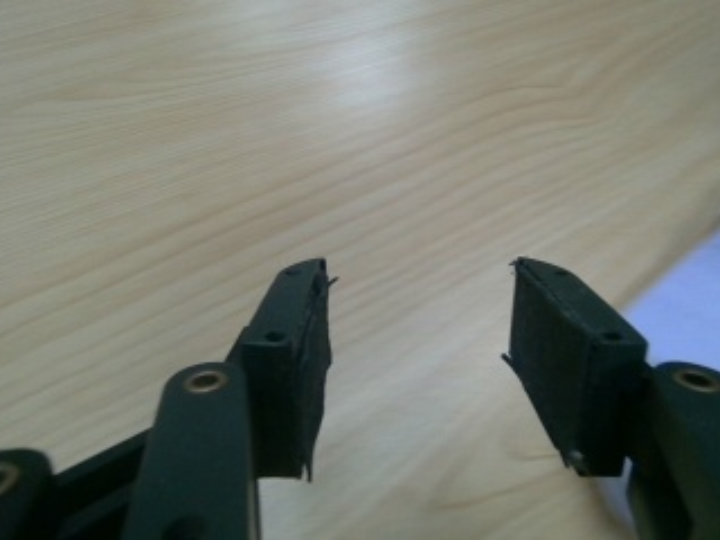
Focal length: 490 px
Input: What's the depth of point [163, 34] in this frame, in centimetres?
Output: That's 25.9 centimetres.
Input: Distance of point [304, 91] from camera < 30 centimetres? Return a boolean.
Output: True
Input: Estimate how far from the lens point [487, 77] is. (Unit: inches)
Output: It's 9.8 inches away.
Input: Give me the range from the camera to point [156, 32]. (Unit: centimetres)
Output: It's 26.0 centimetres away.
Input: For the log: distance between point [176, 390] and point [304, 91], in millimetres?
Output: About 199 millimetres.
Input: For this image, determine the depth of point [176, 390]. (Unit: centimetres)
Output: That's 6.8 centimetres.
